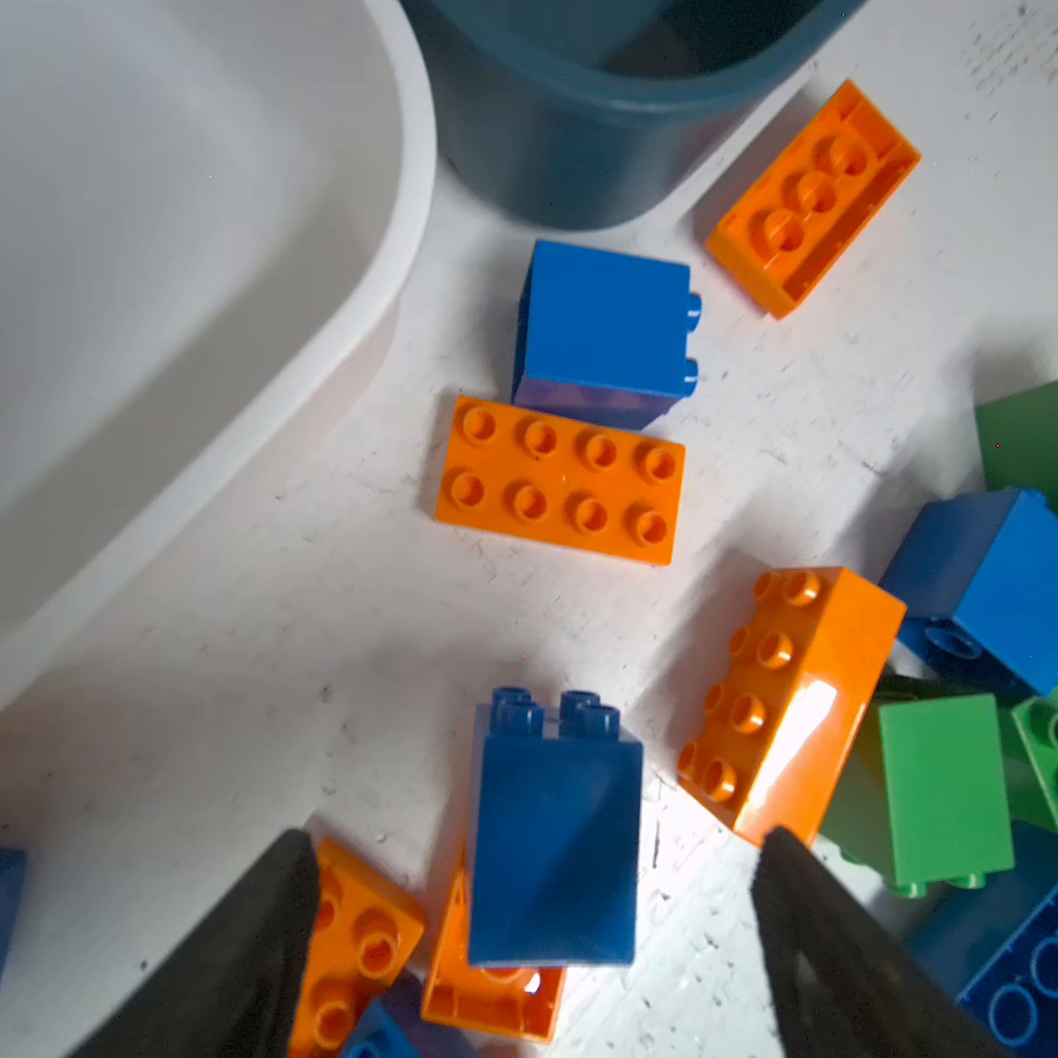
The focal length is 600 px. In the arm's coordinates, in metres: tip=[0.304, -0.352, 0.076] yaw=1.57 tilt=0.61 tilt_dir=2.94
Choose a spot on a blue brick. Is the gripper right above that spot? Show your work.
Blue brick: at (553, 825)
Spot straight below the gripper: (512, 818)
Offset right in the image ≈ 0.008 m
Offset up in the image ≈ -0.001 m
Image right, in the arm's axes = (cos(yaw), sin(yaw)) = (cos(1.57), sin(1.57)) = (0.001, 1.000)
Image up, in the arm's axes = (-sin(yaw), cos(yaw)) = (-1.000, 0.001)
Move = offset right * image right + offset up * image up = 0.008 * (0.001, 1.000) + (-0.001) * (-1.000, 0.001) = (0.001, 0.008) m
New position = tip + move = (0.304, -0.352) + (0.001, 0.008) = (0.305, -0.344) m
Distance to move = sqrt(0.001^2 + 0.008^2) = 0.008 m
Lined up (within 0.02 m)? 0.008 < 0.02, so yes
